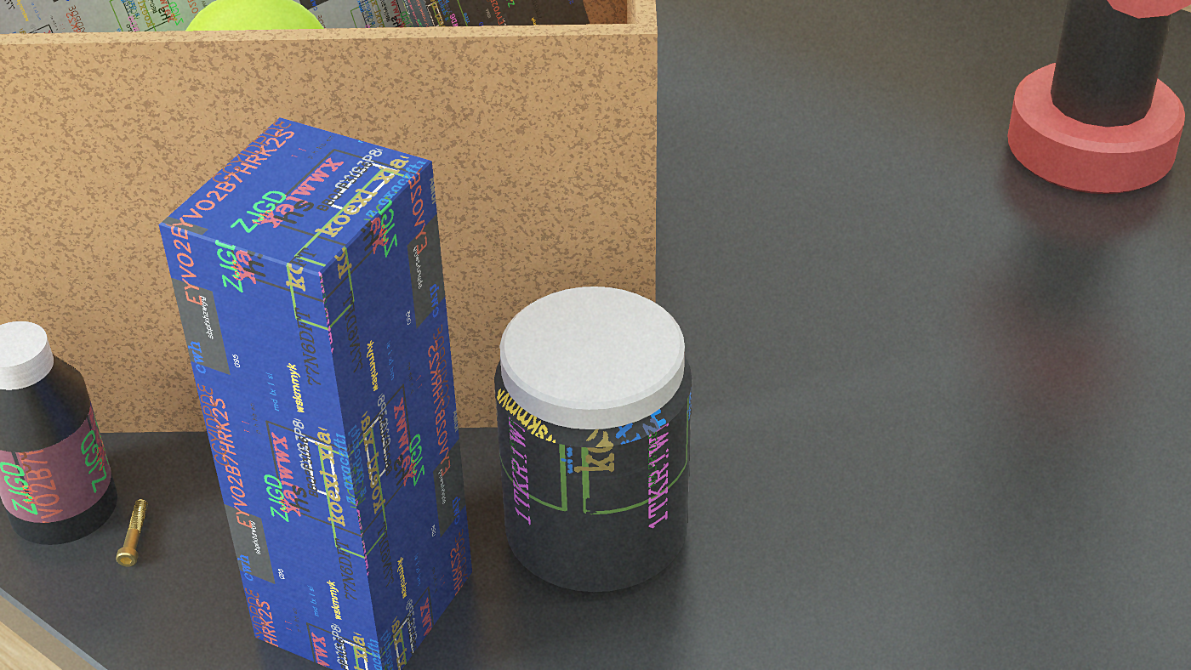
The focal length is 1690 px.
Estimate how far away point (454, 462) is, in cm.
70.6
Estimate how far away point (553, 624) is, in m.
0.736
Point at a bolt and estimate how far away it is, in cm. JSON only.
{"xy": [133, 536], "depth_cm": 76.9}
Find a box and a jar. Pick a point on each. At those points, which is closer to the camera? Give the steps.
Box: at (327, 389), depth: about 59.8 cm
Jar: at (594, 438), depth: about 68.3 cm
Depths: 59.8 < 68.3
Answer: box
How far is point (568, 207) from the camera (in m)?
0.741
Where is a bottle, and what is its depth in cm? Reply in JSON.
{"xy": [48, 443], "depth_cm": 73.8}
